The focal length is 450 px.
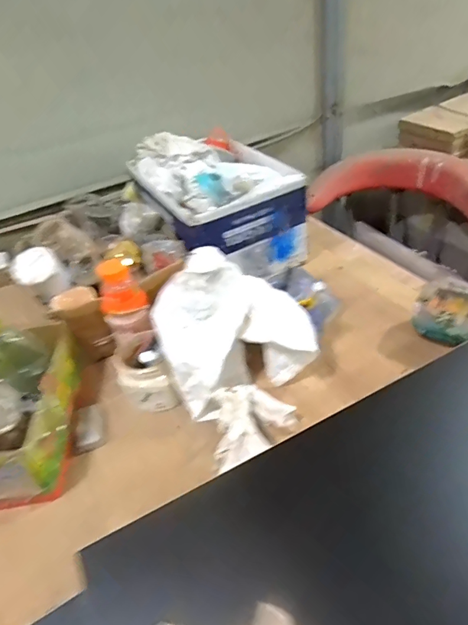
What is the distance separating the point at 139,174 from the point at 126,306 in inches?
15.71

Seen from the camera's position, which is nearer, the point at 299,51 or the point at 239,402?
the point at 239,402

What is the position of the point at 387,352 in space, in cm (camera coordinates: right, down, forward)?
(24.2, 6.3, 70.1)

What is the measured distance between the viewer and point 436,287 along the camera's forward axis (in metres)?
0.715

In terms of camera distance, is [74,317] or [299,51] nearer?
[74,317]

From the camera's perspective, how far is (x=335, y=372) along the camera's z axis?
70.0cm

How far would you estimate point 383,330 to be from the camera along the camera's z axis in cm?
72.8

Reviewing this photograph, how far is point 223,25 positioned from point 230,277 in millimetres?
910

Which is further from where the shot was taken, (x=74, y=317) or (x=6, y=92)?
(x=6, y=92)

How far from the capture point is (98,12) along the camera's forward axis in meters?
1.219

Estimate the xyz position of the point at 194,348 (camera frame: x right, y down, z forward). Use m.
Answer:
(-0.055, 0.049, 0.617)

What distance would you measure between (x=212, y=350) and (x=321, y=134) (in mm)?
883

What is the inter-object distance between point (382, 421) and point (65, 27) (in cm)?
130.3

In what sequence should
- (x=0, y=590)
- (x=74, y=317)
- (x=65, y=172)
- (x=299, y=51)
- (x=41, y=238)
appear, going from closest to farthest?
(x=0, y=590), (x=74, y=317), (x=41, y=238), (x=299, y=51), (x=65, y=172)

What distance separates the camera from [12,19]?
3.940ft

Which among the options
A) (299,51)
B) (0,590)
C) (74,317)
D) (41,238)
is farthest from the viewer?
(299,51)

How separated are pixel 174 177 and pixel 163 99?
53.3cm

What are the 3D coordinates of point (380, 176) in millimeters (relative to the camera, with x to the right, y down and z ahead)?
(417, -386, 1273)

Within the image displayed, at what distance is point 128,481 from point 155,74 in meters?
1.146

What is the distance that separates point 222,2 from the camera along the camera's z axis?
3.809 feet

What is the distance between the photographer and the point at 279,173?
2.864ft

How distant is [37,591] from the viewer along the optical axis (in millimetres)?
495

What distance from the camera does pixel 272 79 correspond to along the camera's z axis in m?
1.208
